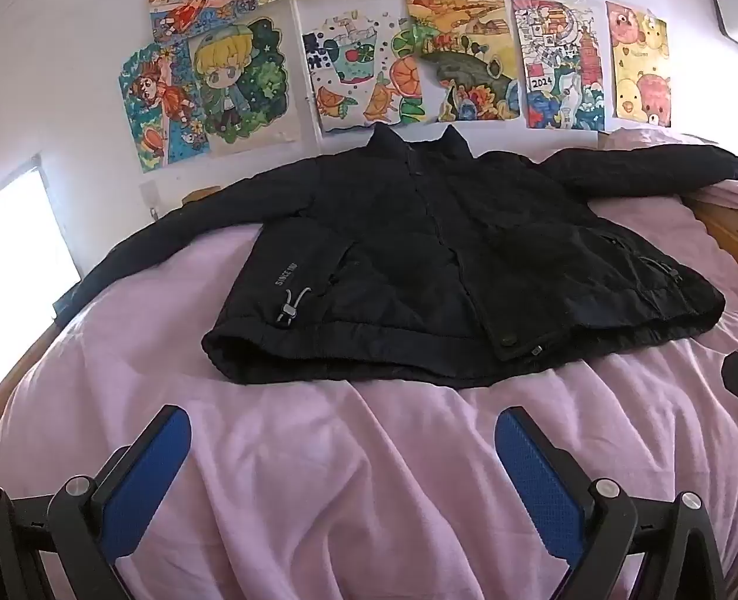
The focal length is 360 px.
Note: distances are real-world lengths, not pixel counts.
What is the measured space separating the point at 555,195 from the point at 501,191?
9.7 centimetres

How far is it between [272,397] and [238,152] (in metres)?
0.794

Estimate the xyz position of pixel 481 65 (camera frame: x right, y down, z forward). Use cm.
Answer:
(28.1, -55.9, 70.3)

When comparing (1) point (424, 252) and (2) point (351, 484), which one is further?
(1) point (424, 252)

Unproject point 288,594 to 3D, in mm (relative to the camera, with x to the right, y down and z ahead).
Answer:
(-34, 138, 123)

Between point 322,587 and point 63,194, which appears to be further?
point 63,194

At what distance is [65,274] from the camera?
40.86 inches

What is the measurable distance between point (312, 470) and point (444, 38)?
88.7 cm

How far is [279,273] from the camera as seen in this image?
0.301 meters

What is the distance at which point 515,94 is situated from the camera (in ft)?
2.416

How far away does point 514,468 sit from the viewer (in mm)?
94

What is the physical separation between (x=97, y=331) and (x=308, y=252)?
220mm

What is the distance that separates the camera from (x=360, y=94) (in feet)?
2.443

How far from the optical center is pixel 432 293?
0.929 feet

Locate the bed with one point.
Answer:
(338, 495)

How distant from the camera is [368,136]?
0.803 metres

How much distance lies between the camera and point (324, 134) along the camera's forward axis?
0.800 m

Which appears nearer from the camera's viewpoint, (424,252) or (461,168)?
(424,252)
